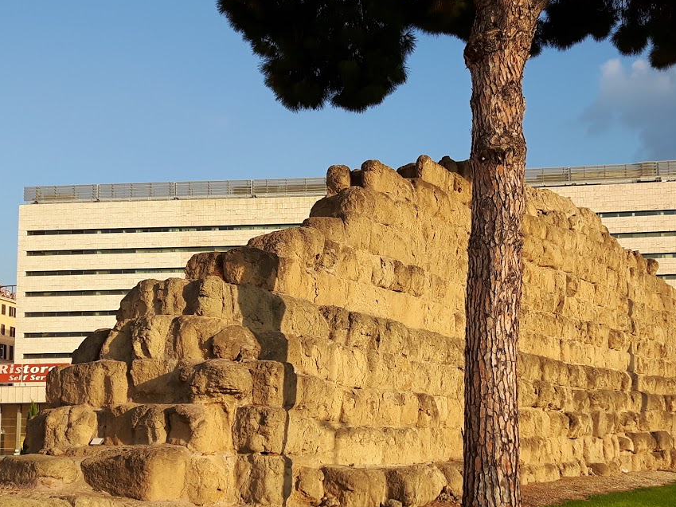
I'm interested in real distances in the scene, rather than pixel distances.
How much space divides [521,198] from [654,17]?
19.9 feet

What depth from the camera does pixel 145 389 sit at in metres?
11.0

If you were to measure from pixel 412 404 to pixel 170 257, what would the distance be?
5664cm

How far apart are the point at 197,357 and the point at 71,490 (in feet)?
7.29

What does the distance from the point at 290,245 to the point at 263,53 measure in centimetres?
321

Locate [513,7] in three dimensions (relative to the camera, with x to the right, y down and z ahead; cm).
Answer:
(166, -231, 989)

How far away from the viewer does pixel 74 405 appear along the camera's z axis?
36.3ft

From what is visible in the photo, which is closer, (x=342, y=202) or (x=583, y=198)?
(x=342, y=202)

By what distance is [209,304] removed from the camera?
1162cm

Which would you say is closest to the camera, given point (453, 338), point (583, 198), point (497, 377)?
point (497, 377)

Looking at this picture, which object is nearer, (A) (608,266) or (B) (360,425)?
(B) (360,425)

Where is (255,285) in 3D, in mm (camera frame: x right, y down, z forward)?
(-946, 378, 12106)

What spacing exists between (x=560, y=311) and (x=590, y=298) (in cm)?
140

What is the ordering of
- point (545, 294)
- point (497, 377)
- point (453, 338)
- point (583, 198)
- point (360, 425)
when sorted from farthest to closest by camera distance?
1. point (583, 198)
2. point (545, 294)
3. point (453, 338)
4. point (360, 425)
5. point (497, 377)

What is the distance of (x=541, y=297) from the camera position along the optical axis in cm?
1856

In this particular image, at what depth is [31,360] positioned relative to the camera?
7088 centimetres

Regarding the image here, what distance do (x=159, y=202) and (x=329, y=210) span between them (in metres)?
56.6

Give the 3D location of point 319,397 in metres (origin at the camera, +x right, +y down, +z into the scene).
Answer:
(-0.20, 1.60, 11.52)

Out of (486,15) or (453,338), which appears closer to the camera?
(486,15)

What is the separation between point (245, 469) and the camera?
10.3 meters

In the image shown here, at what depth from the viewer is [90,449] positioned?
10.4 metres

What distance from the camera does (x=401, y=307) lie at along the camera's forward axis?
47.2ft

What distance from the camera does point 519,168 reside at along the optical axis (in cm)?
963
